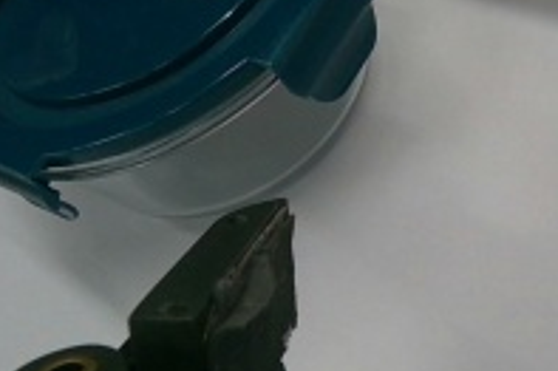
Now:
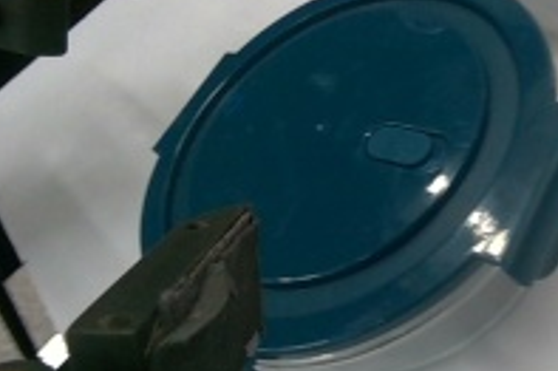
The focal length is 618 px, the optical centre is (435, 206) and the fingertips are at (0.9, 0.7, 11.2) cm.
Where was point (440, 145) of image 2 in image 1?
out of view
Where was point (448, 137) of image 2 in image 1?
out of view
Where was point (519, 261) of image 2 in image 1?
[293, 70]
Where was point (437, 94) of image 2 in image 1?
out of view
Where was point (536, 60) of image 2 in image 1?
out of view
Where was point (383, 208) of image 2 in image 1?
[178, 33]
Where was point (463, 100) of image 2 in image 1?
out of view
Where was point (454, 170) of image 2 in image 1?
out of view
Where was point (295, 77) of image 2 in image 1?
out of view
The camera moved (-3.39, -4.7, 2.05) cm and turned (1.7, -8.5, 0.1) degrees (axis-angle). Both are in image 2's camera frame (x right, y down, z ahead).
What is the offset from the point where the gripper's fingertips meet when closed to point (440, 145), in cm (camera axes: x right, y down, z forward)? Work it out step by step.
In image 1: out of view, so can't triangulate
Depth by eye ≈ 17.6 cm
Right of the camera = (x - centre x) · depth / focal length = (440 - 435) · 17.6 / 618 = 0.1 cm
Down from the camera = (y - centre y) · depth / focal length = (145 - 206) · 17.6 / 618 = -1.7 cm
Offset = (right, down, depth) - fingertips = (0.1, -1.7, 17.6) - (0.9, 0.7, 11.2) = (-0.8, -2.4, 6.4) cm
Would the fingertips close on that exact spot? no
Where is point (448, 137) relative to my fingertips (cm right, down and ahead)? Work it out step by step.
In image 1: out of view, so can't triangulate
Depth by eye ≈ 17.6 cm
Right of the camera = (x - centre x) · depth / focal length = (448 - 435) · 17.6 / 618 = 0.4 cm
Down from the camera = (y - centre y) · depth / focal length = (137 - 206) · 17.6 / 618 = -2.0 cm
Offset = (right, down, depth) - fingertips = (0.4, -2.0, 17.6) - (0.9, 0.7, 11.2) = (-0.5, -2.7, 6.4) cm
Would the fingertips close on that exact spot? no
